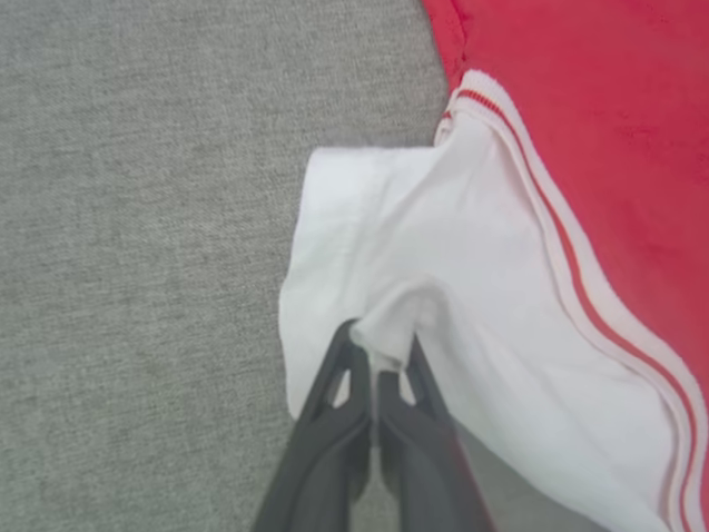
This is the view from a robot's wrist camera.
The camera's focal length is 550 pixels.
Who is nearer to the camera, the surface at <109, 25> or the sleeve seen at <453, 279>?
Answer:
the sleeve seen at <453, 279>
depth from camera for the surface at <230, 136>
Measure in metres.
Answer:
0.169 metres
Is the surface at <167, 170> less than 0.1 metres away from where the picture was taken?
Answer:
no
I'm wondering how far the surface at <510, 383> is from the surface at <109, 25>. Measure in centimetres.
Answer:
16.3 centimetres
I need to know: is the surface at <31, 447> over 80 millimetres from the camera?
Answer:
yes
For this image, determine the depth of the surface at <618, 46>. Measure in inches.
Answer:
7.3 inches
